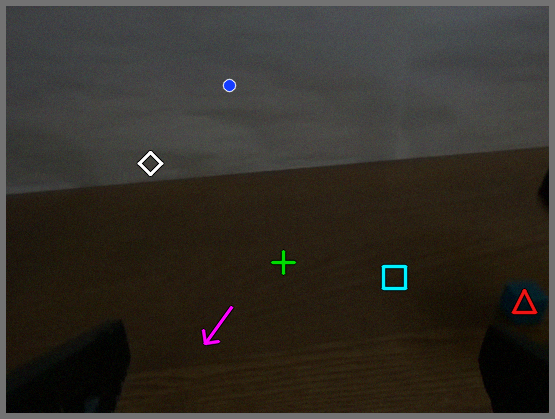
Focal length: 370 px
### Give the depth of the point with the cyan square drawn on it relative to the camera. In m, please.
0.375

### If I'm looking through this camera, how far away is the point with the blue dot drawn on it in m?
0.572

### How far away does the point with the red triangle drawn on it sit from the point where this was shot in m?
0.298

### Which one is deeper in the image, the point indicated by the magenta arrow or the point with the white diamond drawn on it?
point with the white diamond drawn on it

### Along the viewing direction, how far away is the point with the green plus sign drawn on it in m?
0.413

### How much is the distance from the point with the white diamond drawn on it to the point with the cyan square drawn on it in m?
0.438

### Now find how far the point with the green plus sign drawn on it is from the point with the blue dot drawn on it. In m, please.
0.307

